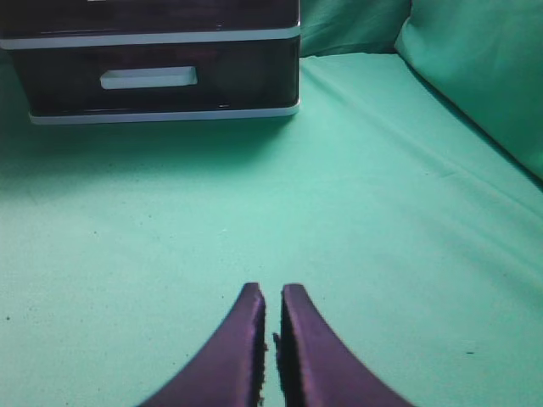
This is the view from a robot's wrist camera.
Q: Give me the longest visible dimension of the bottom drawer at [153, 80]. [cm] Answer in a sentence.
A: In the real world, the longest dimension of the bottom drawer at [153, 80] is about 31.3 centimetres.
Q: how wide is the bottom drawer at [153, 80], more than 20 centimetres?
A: no
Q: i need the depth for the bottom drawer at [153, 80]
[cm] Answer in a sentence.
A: Relative to the camera, the bottom drawer at [153, 80] sits at a depth of 43.9 centimetres.
